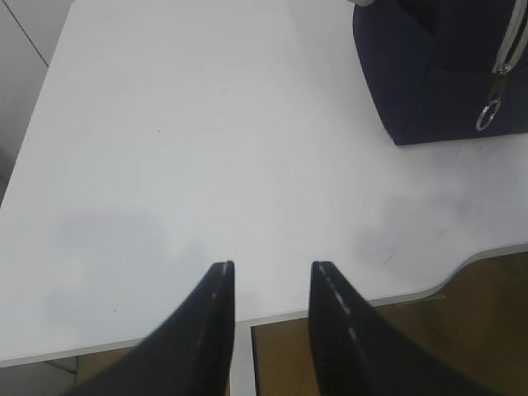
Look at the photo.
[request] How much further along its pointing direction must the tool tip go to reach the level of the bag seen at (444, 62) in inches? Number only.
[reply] 8.9
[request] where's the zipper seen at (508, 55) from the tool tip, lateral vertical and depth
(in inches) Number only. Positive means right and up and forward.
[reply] (+7.0, +2.2, +8.7)
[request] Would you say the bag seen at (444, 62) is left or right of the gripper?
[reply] right
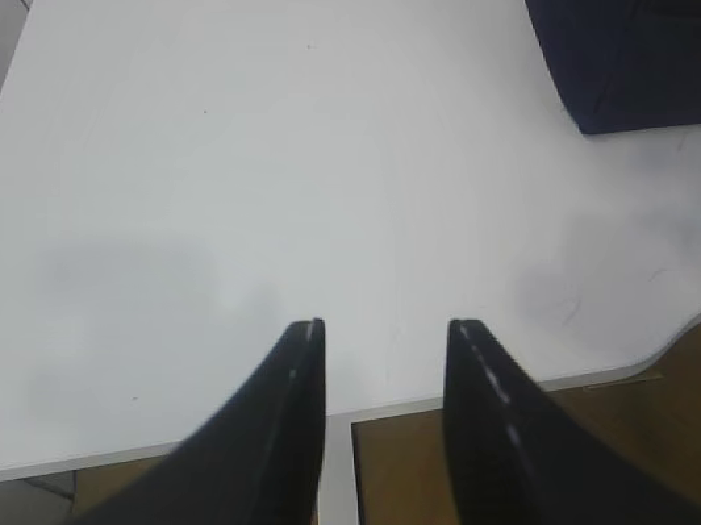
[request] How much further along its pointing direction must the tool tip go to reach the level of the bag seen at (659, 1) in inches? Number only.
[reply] 8.9
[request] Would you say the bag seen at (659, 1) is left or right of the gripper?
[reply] right
